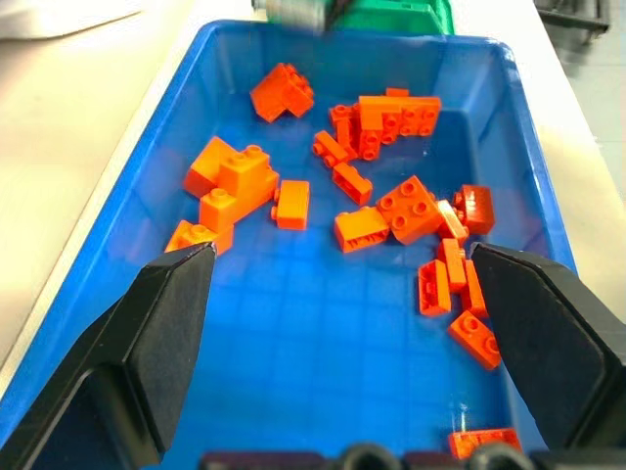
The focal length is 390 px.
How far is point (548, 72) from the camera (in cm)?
35.6
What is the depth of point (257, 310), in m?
0.22
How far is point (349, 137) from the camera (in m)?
0.28
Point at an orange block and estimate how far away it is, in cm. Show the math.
Position in the image: (362, 229)
Endpoints: (335, 235), (383, 221)
Size in the image = sqrt((383 - 335)**2 + (235 - 221)**2) = 50 px
Actual size ~ 3.0 cm
Depth = focal length * actual size / size in the image = 390 * 3.0 / 50 = 23.4 cm
